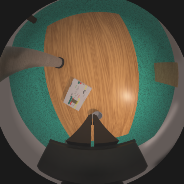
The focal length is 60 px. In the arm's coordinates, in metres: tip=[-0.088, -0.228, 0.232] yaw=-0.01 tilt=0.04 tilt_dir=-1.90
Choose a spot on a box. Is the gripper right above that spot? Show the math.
Box: at (77, 94)
Spot straight below the gripper: (92, 87)
Gap right in the picture ≈ -0.114 m
Gap up in the picture ≈ -0.040 m
Picture right, in the arm's axes = (cos(yaw), sin(yaw)) = (cos(-0.01), sin(-0.01)) = (1.000, -0.010)
Picture up, in the arm's axes = (-sin(yaw), cos(yaw)) = (0.010, 1.000)
Move = gap right * picture right + gap up * picture up = -0.114 * (1.000, -0.010) + (-0.040) * (0.010, 1.000) = (-0.114, -0.039) m
Goal = tip + move = (-0.088, -0.228) + (-0.114, -0.039) = (-0.202, -0.267) m
Distance to move = sqrt((-0.114)^2 + (-0.039)^2) = 0.120 m
Lined up (within 0.02 m)? 0.120 >= 0.02, so no
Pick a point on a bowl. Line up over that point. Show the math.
Bowl: at (97, 114)
Spot straight below the gripper: (92, 87)
Gap right in the picture ≈ 0.045 m
Gap up in the picture ≈ -0.234 m
Picture right, in the arm's axes = (cos(yaw), sin(yaw)) = (cos(-0.01), sin(-0.01)) = (1.000, -0.010)
Picture up, in the arm's axes = (-sin(yaw), cos(yaw)) = (0.010, 1.000)
Move = gap right * picture right + gap up * picture up = 0.045 * (1.000, -0.010) + (-0.234) * (0.010, 1.000) = (0.043, -0.234) m
Goal = tip + move = (-0.088, -0.228) + (0.043, -0.234) = (-0.045, -0.462) m
Distance to move = sqrt(0.043^2 + (-0.234)^2) = 0.238 m
Already lined up (within 0.02 m)? 0.238 >= 0.02, so no
